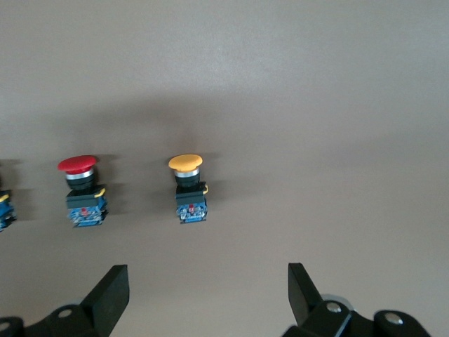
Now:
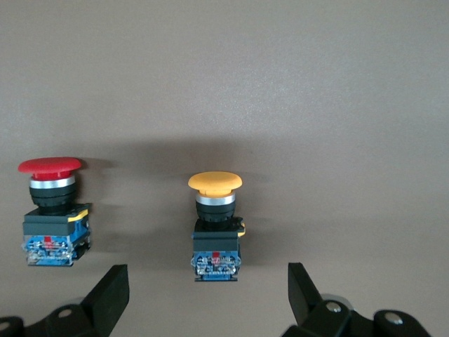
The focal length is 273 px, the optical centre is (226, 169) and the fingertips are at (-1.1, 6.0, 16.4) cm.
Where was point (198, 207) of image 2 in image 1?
[176, 179]
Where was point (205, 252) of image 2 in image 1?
[185, 205]
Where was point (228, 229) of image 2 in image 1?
[197, 189]
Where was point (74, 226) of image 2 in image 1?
[98, 199]
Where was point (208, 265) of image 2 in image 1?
[187, 213]
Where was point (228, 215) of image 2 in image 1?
[196, 181]
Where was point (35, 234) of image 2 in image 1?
[75, 208]
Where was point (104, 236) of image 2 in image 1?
[117, 204]
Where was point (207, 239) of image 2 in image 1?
[184, 197]
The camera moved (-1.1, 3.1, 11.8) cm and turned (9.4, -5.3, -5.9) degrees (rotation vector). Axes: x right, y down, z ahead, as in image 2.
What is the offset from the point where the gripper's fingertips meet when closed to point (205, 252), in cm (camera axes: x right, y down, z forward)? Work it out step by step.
In image 1: (185, 205)
Lens distortion: small
Corrected for the turn = (185, 205) rotated by (-9.4, 5.3, 5.9) degrees = (204, 248)
Parallax in y = 248 - 252 = -4 px, too small to triangulate
Depth ≈ 19.8 cm
Right of the camera = (x - centre x) × depth / focal length = (205 - 226) × 19.8 / 273 = -1.5 cm
Down from the camera = (y - centre y) × depth / focal length = (252 - 169) × 19.8 / 273 = 6.0 cm
From the fingertips = (right, down, depth) - fingertips = (-1.5, 6.0, 19.8) - (-1.1, 6.0, 16.4) = (-0.4, 0.0, 3.4) cm
Would the fingertips close on that exact spot? no
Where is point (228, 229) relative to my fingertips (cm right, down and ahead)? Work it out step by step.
In image 1: (197, 189)
Lens distortion: small
Corrected for the turn = (197, 189) rotated by (-9.4, 5.3, 5.9) degrees = (218, 233)
Parallax in x = 218 - 228 = -10 px
Pixels from centre = 218 - 226 = -8 px
Depth = (focal length × move right - pixels from centre × move ahead) / parallax = (273 × (-1.1) - (-8) × 11.8) / (-10) = (-300.3 - (-94.4)) / (-10) = -205.9 / (-10) = 20.6 cm
Right of the camera = (x - centre x) × depth / focal length = (228 - 226) × 20.6 / 273 = 0.2 cm
Down from the camera = (y - centre y) × depth / focal length = (229 - 169) × 20.6 / 273 = 4.5 cm
From the fingertips = (right, down, depth) - fingertips = (0.2, 4.5, 20.6) - (-1.1, 6.0, 16.4) = (1.3, -1.5, 4.2) cm
Would the fingertips close on that exact spot? no
